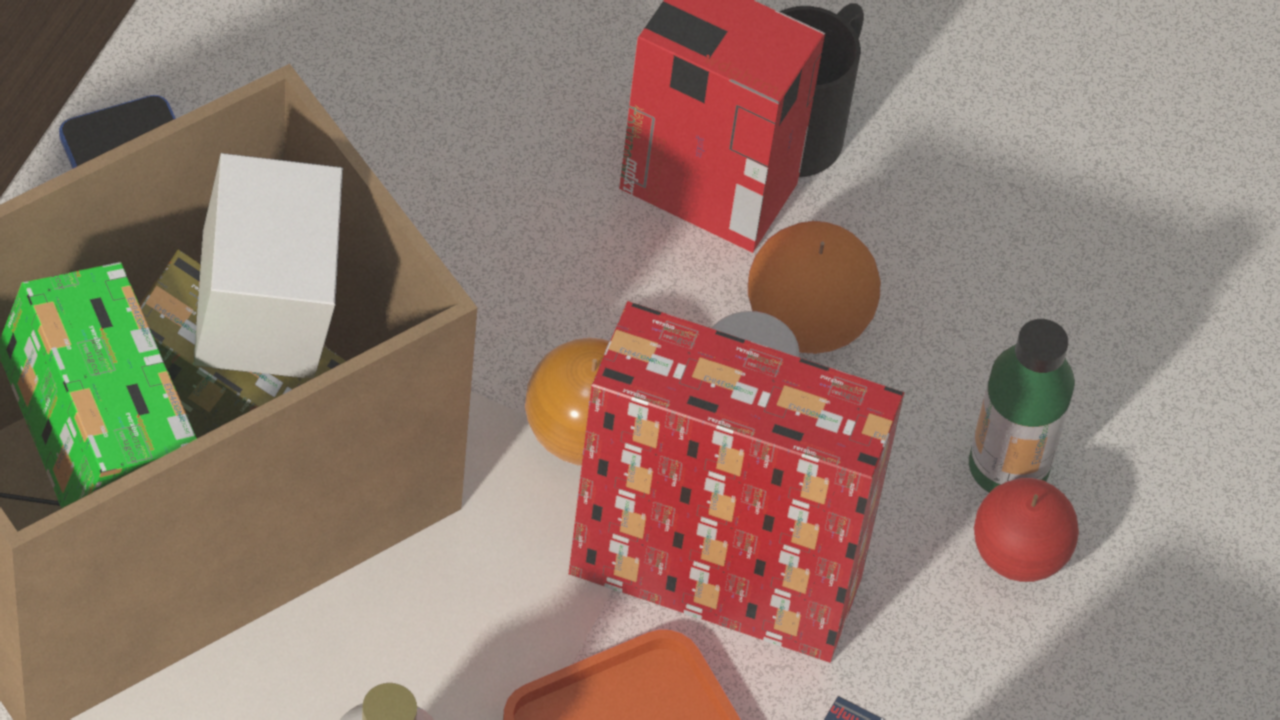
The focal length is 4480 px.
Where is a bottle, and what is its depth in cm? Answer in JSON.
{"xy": [1023, 408], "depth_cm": 265.7}
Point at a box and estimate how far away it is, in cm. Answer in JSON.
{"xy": [268, 266], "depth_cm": 249.9}
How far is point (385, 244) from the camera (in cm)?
258.1
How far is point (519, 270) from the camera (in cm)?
280.4
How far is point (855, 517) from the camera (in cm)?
252.8
